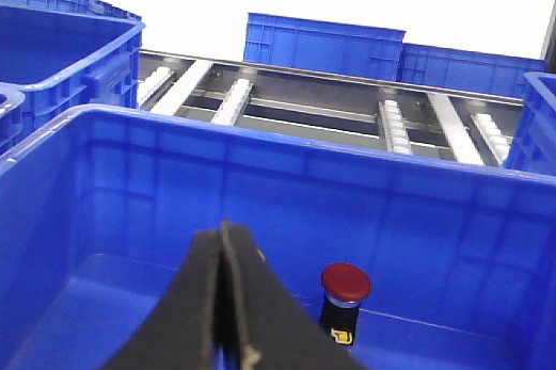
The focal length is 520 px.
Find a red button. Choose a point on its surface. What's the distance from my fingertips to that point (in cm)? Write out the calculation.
Where the fingertips would meet: at (224, 268), depth ~ 11.7 cm
Red button: at (346, 280), depth ~ 41.4 cm
Forward = object depth - fingertip depth = 41.4 - 11.7 = 29.7 cm
Right of the fingertips ~ 10.3 cm
Down from the fingertips ~ 9.1 cm
Total distance = sqrt(forward**2 + right**2 + down**2) = sqrt(29.7**2 + 10.3**2 + 9.1**2) = 32.7 cm
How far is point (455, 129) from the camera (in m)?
0.926
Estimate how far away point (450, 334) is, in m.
0.470
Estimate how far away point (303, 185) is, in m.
0.452
